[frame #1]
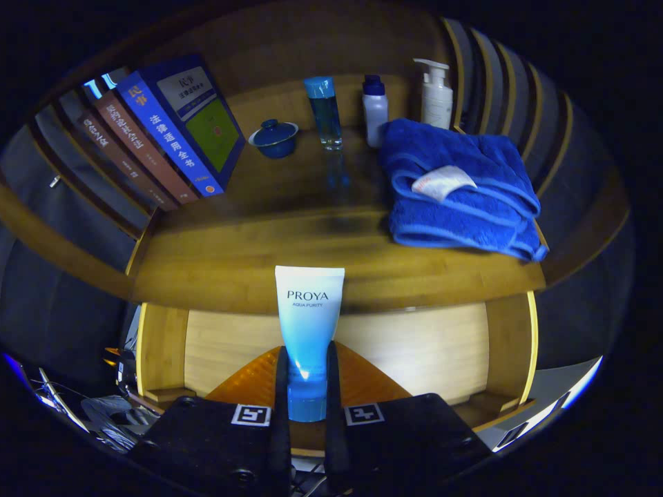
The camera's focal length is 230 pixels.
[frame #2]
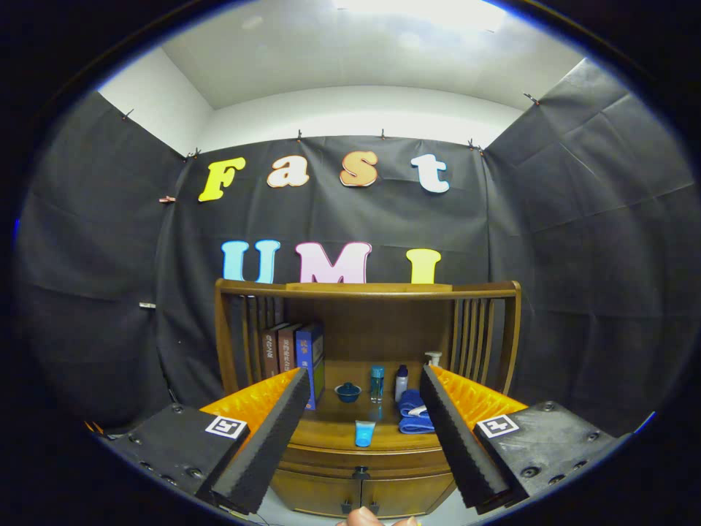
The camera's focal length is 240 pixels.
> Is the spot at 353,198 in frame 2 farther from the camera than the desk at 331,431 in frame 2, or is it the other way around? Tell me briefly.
Farther: the spot at 353,198 in frame 2
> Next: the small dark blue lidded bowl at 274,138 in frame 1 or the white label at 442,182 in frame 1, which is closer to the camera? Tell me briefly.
Looks like the white label.
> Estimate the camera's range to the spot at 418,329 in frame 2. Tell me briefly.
Around 67.2 centimetres.
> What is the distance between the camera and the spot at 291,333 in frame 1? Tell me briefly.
Estimated at 12.8 centimetres.
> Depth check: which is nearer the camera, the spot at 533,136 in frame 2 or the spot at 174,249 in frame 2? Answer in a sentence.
The spot at 533,136 in frame 2 is closest.
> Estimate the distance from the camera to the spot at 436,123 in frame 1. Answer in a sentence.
It's 24.6 centimetres away.
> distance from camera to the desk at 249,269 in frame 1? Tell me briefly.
Roughly 22.1 centimetres from the viewpoint.
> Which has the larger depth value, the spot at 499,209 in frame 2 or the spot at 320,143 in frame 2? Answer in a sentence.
The more distant is the spot at 320,143 in frame 2.
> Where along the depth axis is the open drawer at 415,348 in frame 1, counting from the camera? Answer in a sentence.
The camera is 25.5 centimetres from the open drawer at 415,348 in frame 1.
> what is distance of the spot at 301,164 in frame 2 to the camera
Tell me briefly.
Around 123.5 centimetres.
